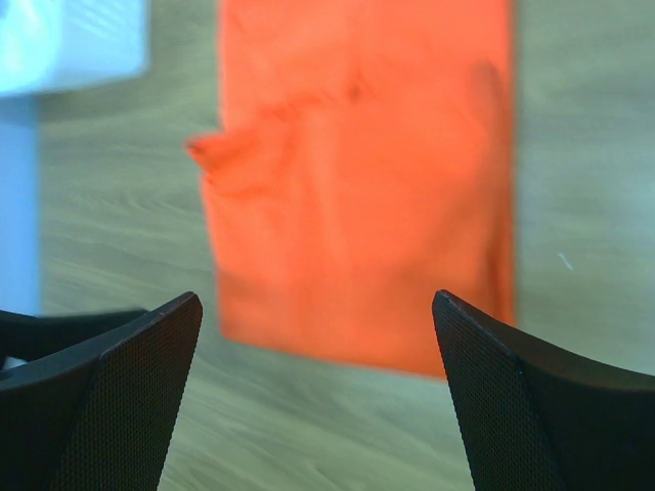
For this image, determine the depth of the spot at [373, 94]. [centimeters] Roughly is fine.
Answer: 26 centimeters.
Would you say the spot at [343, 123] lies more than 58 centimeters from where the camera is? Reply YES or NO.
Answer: NO.
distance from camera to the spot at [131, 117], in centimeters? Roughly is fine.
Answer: 44 centimeters.
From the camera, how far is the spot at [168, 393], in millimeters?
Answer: 120 millimeters.
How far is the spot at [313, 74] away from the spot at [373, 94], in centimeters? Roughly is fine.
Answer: 5 centimeters.
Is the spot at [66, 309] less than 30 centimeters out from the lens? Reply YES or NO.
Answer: NO.
